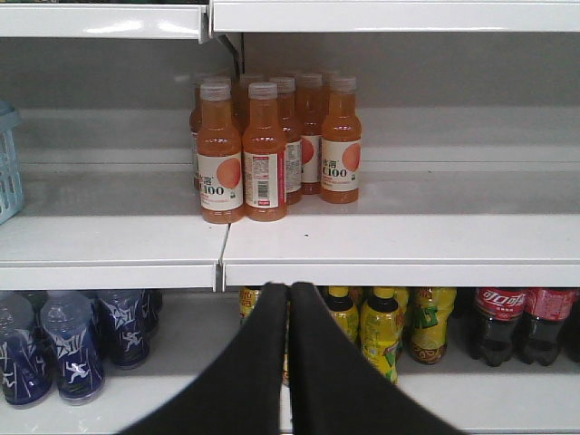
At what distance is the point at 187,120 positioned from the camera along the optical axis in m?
0.84

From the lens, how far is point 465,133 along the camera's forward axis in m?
0.85

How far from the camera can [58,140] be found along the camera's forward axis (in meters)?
0.85

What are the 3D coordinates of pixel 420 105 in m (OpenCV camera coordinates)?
(0.246, -0.183, 0.834)

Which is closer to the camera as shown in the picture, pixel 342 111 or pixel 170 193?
pixel 342 111

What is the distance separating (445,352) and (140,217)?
1.921 feet

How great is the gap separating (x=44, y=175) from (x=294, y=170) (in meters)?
0.48

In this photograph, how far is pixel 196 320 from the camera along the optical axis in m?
0.92

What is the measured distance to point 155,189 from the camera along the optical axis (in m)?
0.78

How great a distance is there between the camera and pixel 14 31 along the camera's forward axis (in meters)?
0.44

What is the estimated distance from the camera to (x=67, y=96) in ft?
2.70

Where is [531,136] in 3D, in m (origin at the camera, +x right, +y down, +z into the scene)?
(0.461, -0.128, 0.855)

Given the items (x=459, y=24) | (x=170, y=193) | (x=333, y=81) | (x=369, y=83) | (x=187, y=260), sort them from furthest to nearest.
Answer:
(x=369, y=83)
(x=170, y=193)
(x=333, y=81)
(x=187, y=260)
(x=459, y=24)

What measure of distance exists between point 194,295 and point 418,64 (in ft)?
2.16

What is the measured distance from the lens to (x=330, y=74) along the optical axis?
0.71 meters

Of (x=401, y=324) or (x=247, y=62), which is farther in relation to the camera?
(x=247, y=62)

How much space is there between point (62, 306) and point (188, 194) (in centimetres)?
25.3

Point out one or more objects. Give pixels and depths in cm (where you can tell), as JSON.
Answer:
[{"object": "orange bottles", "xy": [265, 154], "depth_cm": 62.5}, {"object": "basket", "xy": [7, 167]}]
